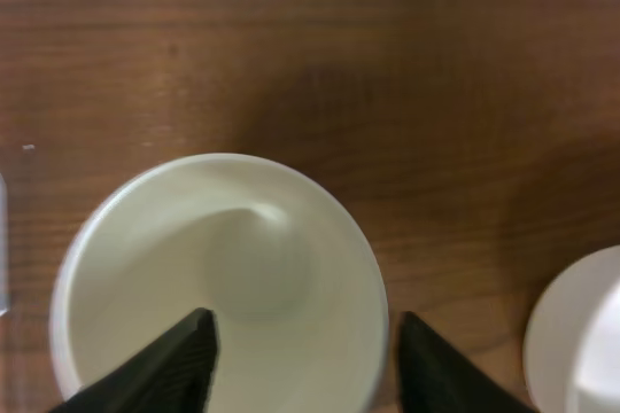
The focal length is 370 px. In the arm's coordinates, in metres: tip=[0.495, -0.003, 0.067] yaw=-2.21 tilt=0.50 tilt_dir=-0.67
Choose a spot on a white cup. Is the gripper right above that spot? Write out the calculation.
White cup: at (222, 235)
Where the gripper would land: (299, 294)
Offset right in the image ≈ -0.035 m
Offset up in the image ≈ 0.025 m
Image right, in the arm's axes = (cos(yaw), sin(yaw)) = (cos(-2.21), sin(-2.21)) = (-0.597, -0.803)
Image up, in the arm's axes = (-sin(yaw), cos(yaw)) = (0.803, -0.597)
Move = offset right × image right + offset up × image up = -0.035 × (-0.597, -0.803) + 0.025 × (0.803, -0.597) = (0.041, 0.013) m
Goal = tip + move = (0.495, -0.003) + (0.041, 0.013) = (0.536, 0.010) m
Distance to move = √(0.041² + 0.013²) = 0.043 m
Lined up (within 0.02 m)? 0.043 ≥ 0.02, so no
